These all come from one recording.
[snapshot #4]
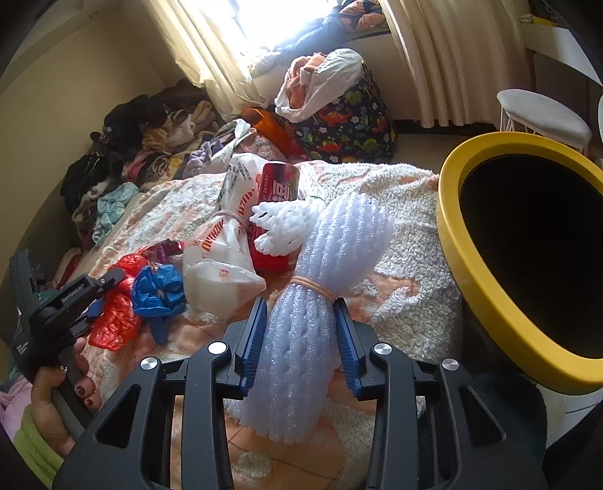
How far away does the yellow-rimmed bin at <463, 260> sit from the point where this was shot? Approximately 107 millimetres
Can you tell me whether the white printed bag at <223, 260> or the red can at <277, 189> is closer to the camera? The white printed bag
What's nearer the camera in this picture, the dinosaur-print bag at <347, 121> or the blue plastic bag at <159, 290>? The blue plastic bag
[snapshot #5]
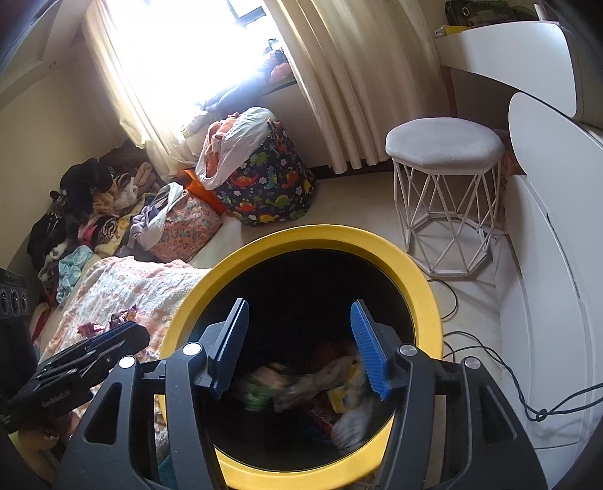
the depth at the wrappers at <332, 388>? Approximately 299 millimetres
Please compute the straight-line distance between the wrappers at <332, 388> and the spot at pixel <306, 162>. Approximately 1277 millimetres
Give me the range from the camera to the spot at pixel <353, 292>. Approximately 264 millimetres
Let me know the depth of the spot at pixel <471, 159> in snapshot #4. Approximately 168 millimetres
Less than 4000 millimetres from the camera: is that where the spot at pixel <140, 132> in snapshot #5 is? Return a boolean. True
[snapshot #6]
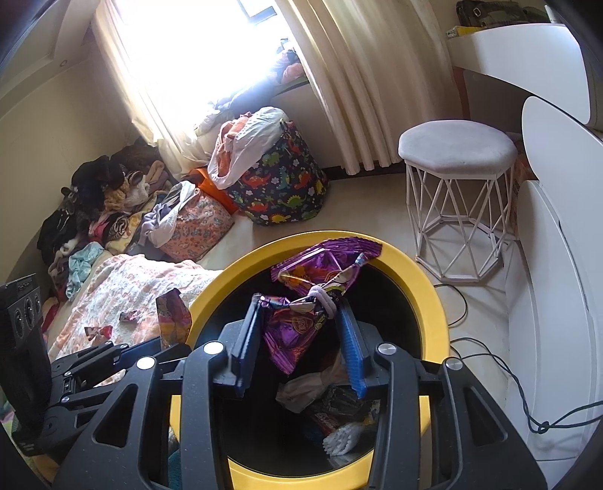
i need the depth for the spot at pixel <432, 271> Approximately 716 millimetres
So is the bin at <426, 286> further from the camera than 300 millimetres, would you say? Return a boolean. False
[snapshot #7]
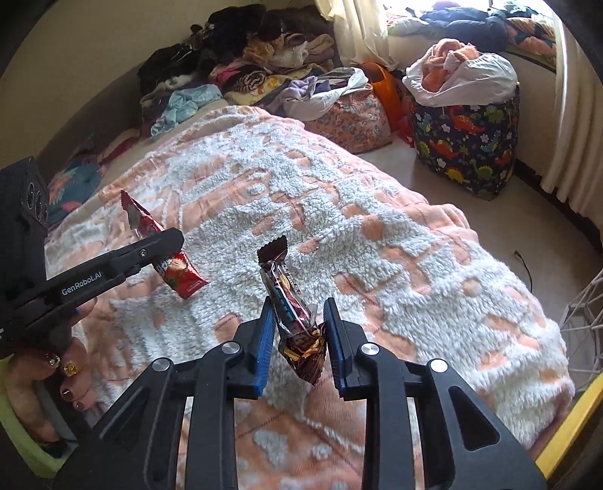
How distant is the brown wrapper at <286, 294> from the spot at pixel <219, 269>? Approximately 91 millimetres
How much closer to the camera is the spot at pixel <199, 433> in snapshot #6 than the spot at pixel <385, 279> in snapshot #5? 165 millimetres
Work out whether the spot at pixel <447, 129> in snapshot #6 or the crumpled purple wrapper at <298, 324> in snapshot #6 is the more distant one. The spot at pixel <447, 129> in snapshot #6
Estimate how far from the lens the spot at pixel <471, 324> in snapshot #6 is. Approximately 532 millimetres
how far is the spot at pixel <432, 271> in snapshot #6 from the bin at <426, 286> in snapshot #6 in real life Approximately 668 millimetres
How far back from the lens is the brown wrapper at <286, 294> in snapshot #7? Approximately 110 millimetres
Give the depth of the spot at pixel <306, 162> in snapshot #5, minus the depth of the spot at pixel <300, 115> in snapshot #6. 197 millimetres
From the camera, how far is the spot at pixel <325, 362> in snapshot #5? Approximately 317 millimetres
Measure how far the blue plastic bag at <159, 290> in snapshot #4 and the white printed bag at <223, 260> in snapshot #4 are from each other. Approximately 116 millimetres
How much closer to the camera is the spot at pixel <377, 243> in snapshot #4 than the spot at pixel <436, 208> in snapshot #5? 746 millimetres
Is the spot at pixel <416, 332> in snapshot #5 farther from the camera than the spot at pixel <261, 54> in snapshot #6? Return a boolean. False
